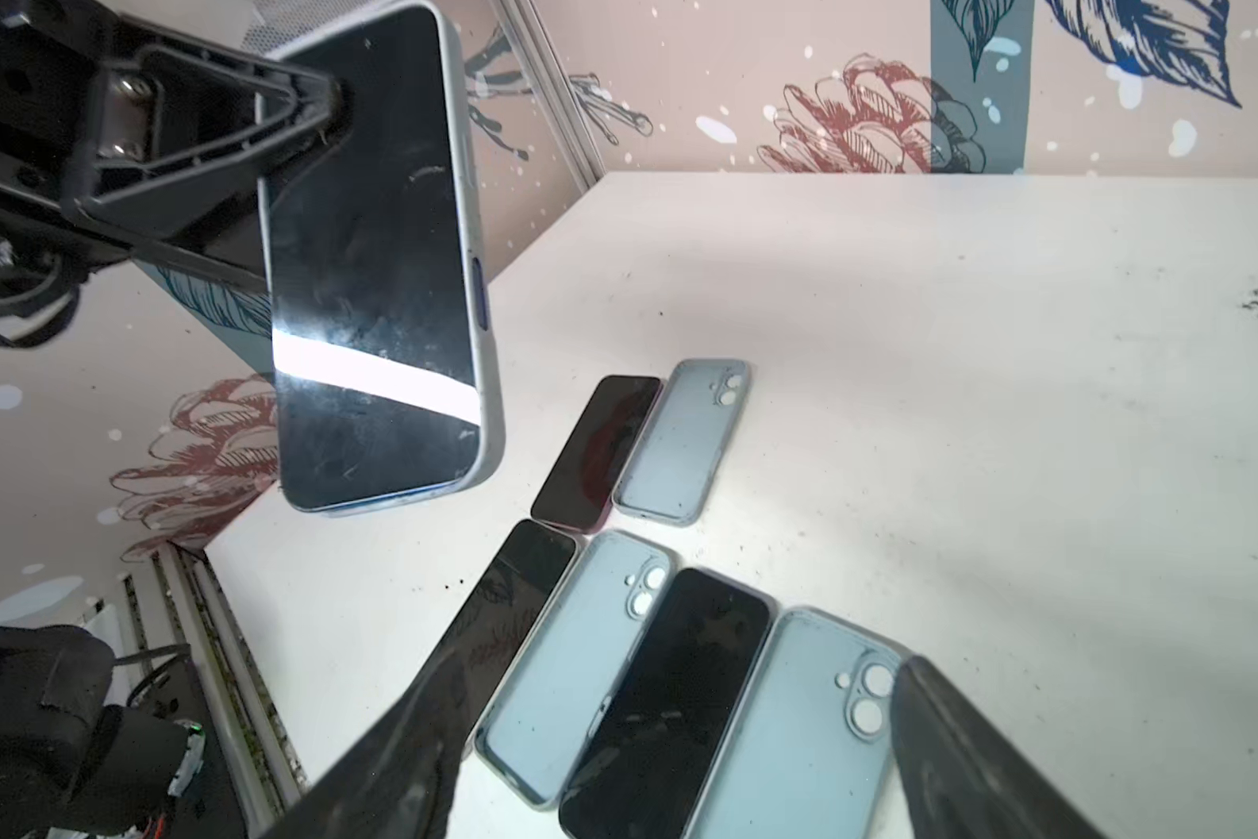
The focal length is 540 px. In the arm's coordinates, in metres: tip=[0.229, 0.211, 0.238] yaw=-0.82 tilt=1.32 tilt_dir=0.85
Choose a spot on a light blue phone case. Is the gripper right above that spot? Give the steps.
Light blue phone case: pixel (791, 790)
Spot straight below the gripper: below the picture
Offset right in the picture ≈ -0.019 m
Offset up in the picture ≈ 0.032 m
Picture right, in the arm's axes = (cos(yaw), sin(yaw)) = (cos(-0.82), sin(-0.82)) = (0.682, -0.731)
Picture up, in the arm's axes = (-sin(yaw), cos(yaw)) = (0.731, 0.682)
Move = offset right × picture right + offset up × picture up = -0.019 × (0.682, -0.731) + 0.032 × (0.731, 0.682) = (0.010, 0.036) m
Target = tip + move = (0.229, 0.211) + (0.010, 0.036) = (0.239, 0.247) m
Distance to move = √(0.010² + 0.036²) = 0.037 m
Lined up (within 0.02 m)? 0.037 ≥ 0.02, so no
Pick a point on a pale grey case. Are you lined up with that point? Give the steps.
Pale grey case: pixel (670, 473)
Spot straight below the gripper: below the picture
Offset right in the picture ≈ -0.083 m
Offset up in the picture ≈ 0.231 m
Picture right, in the arm's axes = (cos(yaw), sin(yaw)) = (cos(-0.82), sin(-0.82)) = (0.682, -0.731)
Picture up, in the arm's axes = (-sin(yaw), cos(yaw)) = (0.731, 0.682)
Move = offset right × picture right + offset up × picture up = -0.083 × (0.682, -0.731) + 0.231 × (0.731, 0.682) = (0.112, 0.218) m
Target = tip + move = (0.229, 0.211) + (0.112, 0.218) = (0.341, 0.429) m
Distance to move = √(0.112² + 0.218²) = 0.245 m
Lined up (within 0.02 m)? 0.245 ≥ 0.02, so no
